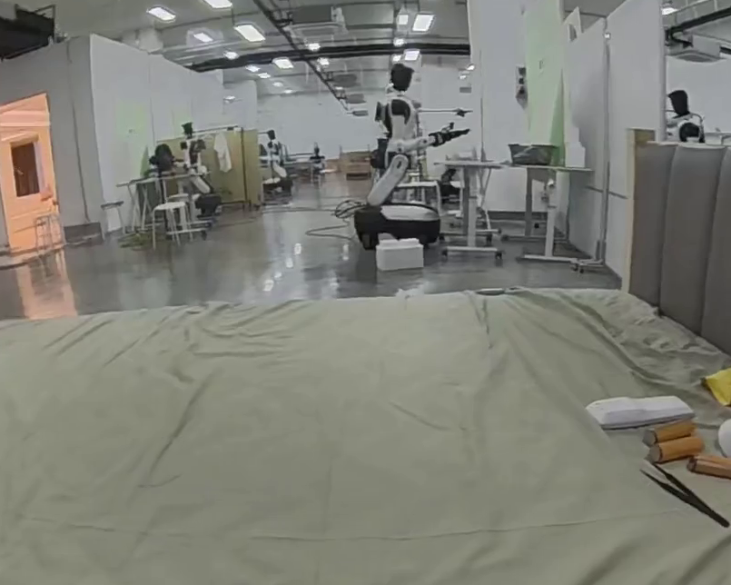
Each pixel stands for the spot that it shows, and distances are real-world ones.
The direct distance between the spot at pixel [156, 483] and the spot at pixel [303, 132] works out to 7.1m.
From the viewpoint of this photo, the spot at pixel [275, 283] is 3.6m away.
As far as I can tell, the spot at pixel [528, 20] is 4.2m from the camera.
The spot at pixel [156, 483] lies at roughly 0.5m from the camera.
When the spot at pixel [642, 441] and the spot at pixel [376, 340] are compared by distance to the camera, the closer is the spot at pixel [642, 441].
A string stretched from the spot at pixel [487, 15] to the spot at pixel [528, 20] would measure 1.6m.
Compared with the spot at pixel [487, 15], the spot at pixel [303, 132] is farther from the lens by 1.6m.
